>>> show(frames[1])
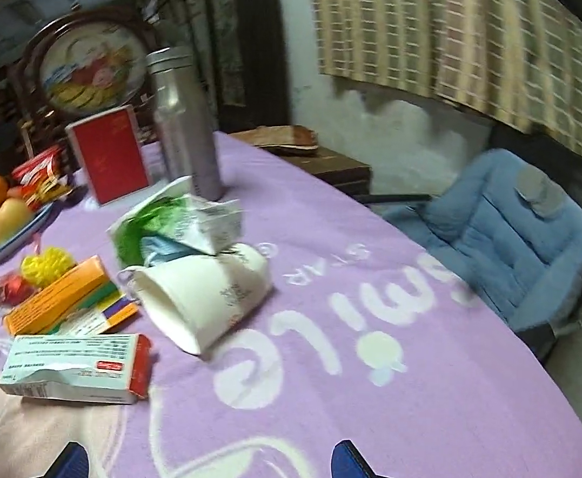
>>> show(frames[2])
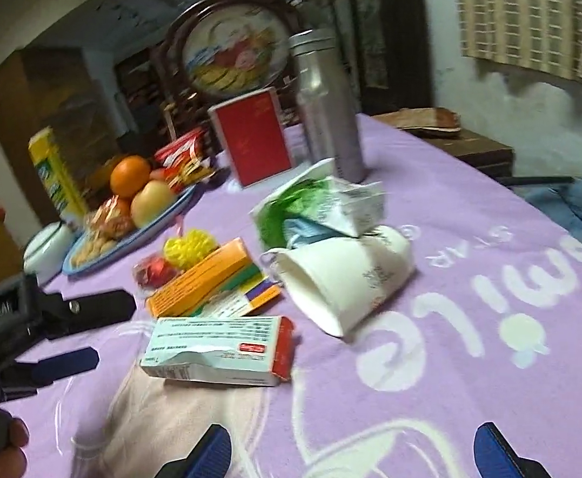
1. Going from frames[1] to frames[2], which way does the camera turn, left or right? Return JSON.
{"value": "left"}
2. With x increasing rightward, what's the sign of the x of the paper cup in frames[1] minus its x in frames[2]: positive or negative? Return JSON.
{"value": "negative"}
